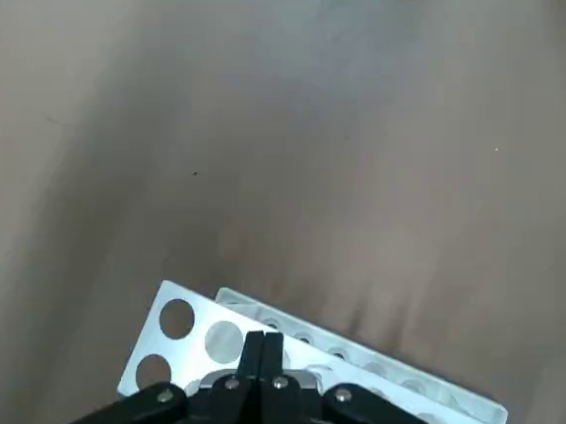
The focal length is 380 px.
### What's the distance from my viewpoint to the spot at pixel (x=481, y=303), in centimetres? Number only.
26.7

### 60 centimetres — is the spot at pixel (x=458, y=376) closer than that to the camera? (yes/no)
Yes.

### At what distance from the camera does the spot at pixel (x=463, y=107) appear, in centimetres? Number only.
30.1

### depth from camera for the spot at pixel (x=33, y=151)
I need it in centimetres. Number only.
40.2

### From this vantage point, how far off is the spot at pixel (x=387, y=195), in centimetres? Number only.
30.0

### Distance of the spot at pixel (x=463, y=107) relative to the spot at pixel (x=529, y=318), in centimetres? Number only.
16.4

